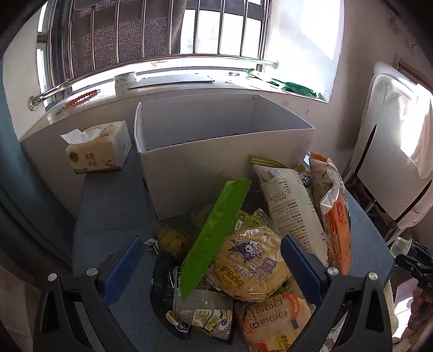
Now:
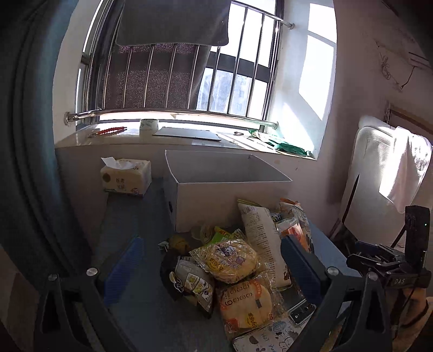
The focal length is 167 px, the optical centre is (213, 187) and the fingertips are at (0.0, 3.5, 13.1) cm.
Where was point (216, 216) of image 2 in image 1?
[222, 185]
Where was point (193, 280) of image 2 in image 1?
[203, 316]
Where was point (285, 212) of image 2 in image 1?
[318, 174]
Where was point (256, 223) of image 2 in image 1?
[285, 198]
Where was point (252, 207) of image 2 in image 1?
[276, 170]
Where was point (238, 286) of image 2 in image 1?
[266, 303]
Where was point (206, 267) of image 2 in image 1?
[216, 283]
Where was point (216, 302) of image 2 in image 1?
[236, 324]
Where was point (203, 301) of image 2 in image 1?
[220, 333]
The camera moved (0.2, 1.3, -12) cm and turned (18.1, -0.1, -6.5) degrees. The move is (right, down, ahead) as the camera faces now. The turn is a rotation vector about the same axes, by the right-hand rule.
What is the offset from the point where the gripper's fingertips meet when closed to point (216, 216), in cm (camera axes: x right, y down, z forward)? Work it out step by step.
In image 1: (222, 185)
Lens distortion: small
Without the rotation = (222, 185) rotated by (-18.1, 0.1, 6.5) degrees = (220, 240)
Parallax in y = 240 − 216 = 24 px
Pixels from centre = 240 − 187 = 53 px
Depth = (focal length × move down − pixels from centre × move ahead) / parallax = (167 × 1.3 − 53 × (-12)) / 24 = (217.1 − (-636)) / 24 = 853.1 / 24 = 35.5 cm
Right of the camera ≈ 0.8 cm
Down from the camera ≈ 6.1 cm
From the fingertips = (right, down, depth) − fingertips = (0.8, 6.1, 35.5) − (0.0, 3.5, 13.1) = (0.8, 2.6, 22.4) cm
Would closing now pinch that exact spot? no
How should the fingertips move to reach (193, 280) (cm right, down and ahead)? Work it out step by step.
In image 1: (203, 316)
Lens distortion: too large to triangulate
Estimated depth ≈ 19.4 cm
Right of the camera ≈ -2.6 cm
Down from the camera ≈ 12.2 cm
From the fingertips = (right, down, depth) − fingertips = (-2.6, 12.2, 19.4) − (0.0, 3.5, 13.1) = (-2.6, 8.7, 6.3) cm
Would closing now pinch that exact spot? no
